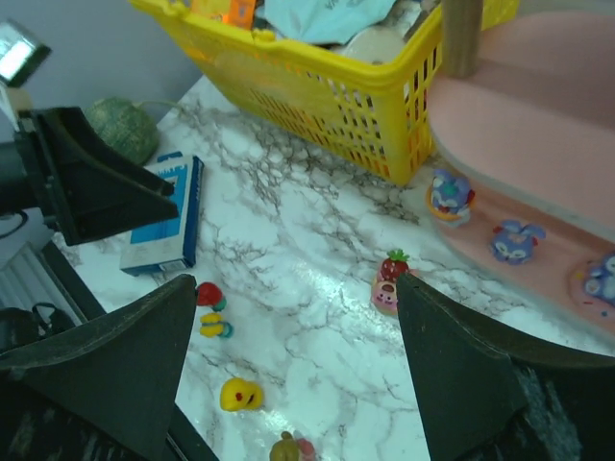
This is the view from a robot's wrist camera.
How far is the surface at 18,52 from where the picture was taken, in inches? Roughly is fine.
roughly 11 inches
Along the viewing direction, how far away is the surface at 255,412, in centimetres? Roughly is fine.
roughly 45 centimetres
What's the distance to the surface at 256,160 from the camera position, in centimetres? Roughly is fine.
roughly 62 centimetres
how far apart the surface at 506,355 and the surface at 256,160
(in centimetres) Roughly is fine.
roughly 59 centimetres
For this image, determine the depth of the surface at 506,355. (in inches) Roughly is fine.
roughly 3 inches
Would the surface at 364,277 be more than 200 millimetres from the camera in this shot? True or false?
true
